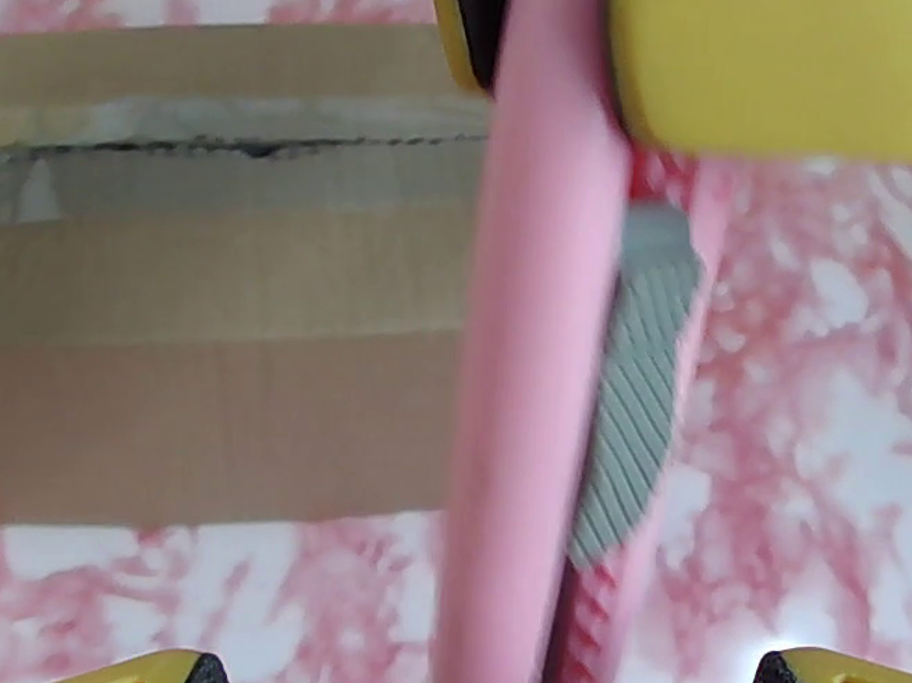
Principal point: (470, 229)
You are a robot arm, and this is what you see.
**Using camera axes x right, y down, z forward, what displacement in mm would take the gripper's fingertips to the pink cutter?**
(9, -10, -11)

